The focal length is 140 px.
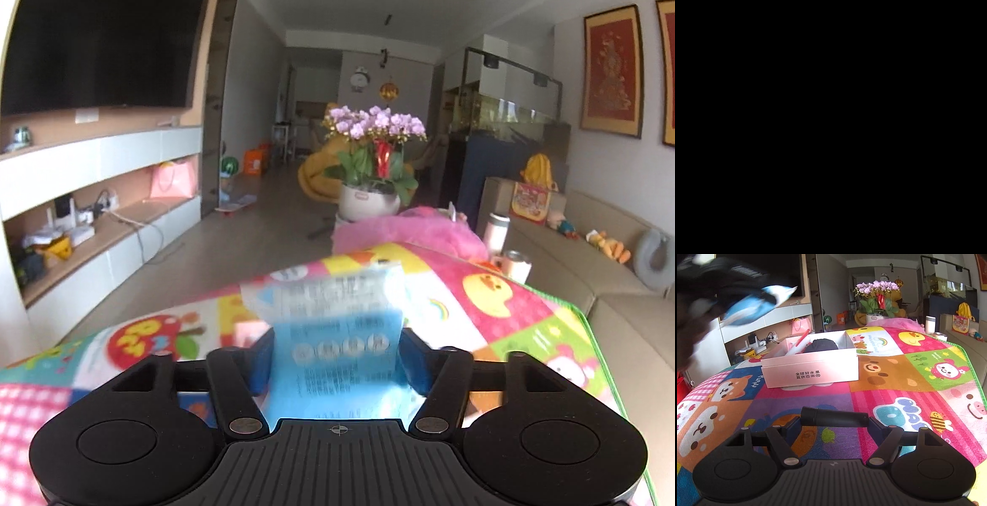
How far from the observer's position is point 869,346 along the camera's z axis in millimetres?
476

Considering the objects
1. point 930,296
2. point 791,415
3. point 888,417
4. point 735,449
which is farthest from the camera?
point 930,296

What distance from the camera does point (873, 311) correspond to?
1117 mm

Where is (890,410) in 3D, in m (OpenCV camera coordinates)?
(0.086, 0.040, 0.210)

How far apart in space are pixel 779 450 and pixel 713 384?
1.531ft

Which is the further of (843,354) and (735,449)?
(843,354)

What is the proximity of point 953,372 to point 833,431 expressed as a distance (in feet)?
1.178

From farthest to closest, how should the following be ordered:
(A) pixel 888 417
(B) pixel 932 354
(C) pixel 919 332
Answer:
1. (C) pixel 919 332
2. (B) pixel 932 354
3. (A) pixel 888 417

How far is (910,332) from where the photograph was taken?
0.518m

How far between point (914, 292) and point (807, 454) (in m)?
5.456

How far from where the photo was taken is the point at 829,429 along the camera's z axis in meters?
0.189

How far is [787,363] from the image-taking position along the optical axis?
0.889 feet

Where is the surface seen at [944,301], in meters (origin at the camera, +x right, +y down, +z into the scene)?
(1.574, -1.181, 1.345)

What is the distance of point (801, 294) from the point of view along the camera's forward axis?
2.009 m

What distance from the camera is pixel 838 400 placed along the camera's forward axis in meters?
0.244

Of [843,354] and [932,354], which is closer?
[843,354]

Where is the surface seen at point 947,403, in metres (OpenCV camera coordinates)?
(0.228, 0.038, 0.225)

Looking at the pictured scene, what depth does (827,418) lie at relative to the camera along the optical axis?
0.404 feet

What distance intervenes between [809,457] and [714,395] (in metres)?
0.336

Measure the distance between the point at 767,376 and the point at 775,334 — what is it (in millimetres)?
1932

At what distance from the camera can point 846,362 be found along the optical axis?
10.67 inches

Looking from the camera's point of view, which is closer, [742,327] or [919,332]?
[919,332]

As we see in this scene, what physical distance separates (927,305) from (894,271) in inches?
133.44
